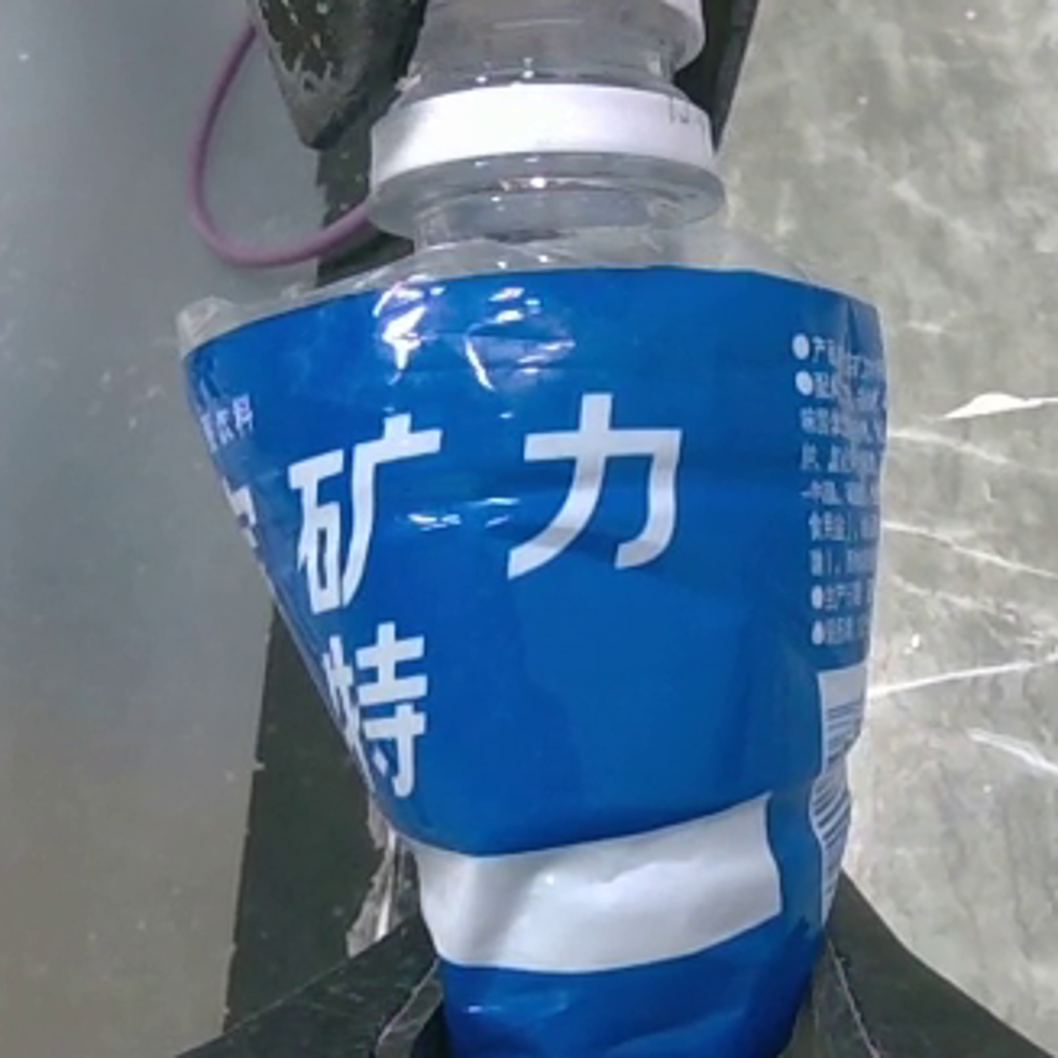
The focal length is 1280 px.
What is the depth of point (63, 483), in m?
0.472
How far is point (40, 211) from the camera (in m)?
0.528
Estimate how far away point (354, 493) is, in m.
0.090
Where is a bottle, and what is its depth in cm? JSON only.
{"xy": [554, 464], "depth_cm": 8.8}
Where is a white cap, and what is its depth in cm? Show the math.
Position in the image: (503, 121)
Opposite edges: (374, 141), (706, 122)
Size in the image = √((706 − 374)² + (141 − 122)²) = 333 px
True size ≈ 2.8 cm
Distance from the camera = focal length × true size / size in the image = 1280 × 2.8 / 333 = 10.8 cm
